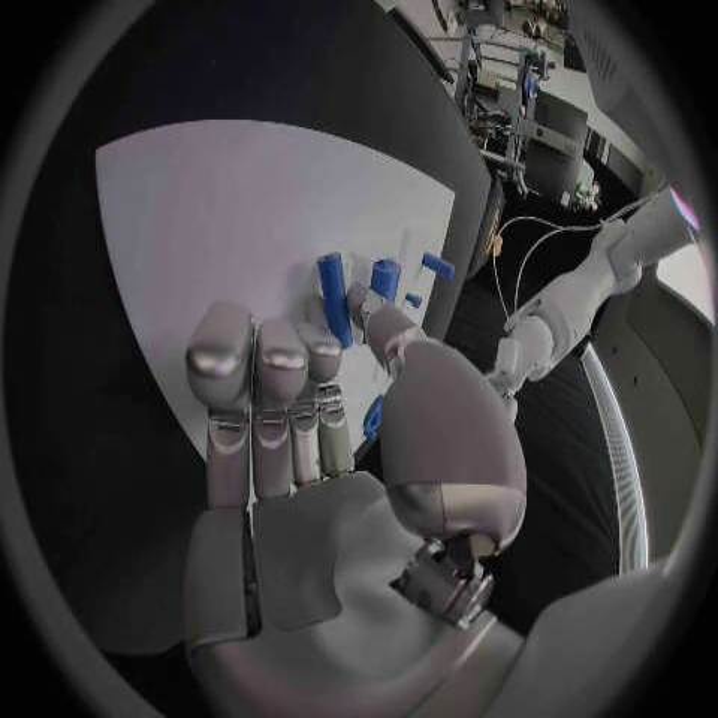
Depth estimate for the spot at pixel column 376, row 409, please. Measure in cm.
33.1
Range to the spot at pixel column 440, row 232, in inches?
10.5
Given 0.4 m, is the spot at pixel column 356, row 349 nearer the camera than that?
yes
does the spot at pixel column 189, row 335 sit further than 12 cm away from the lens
no
